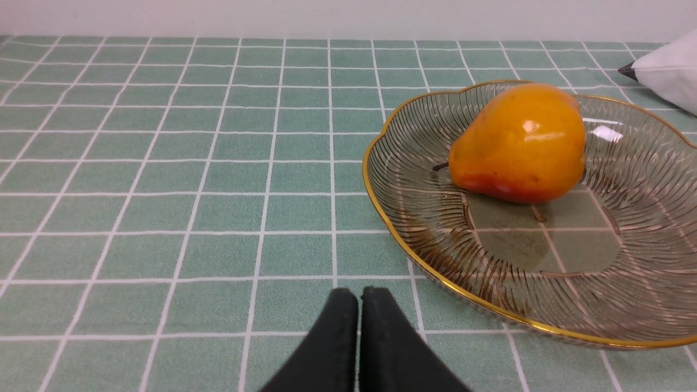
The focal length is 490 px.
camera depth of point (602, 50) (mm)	569
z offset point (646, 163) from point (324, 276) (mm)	69
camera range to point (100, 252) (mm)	305
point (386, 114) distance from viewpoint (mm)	446
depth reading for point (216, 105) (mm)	444
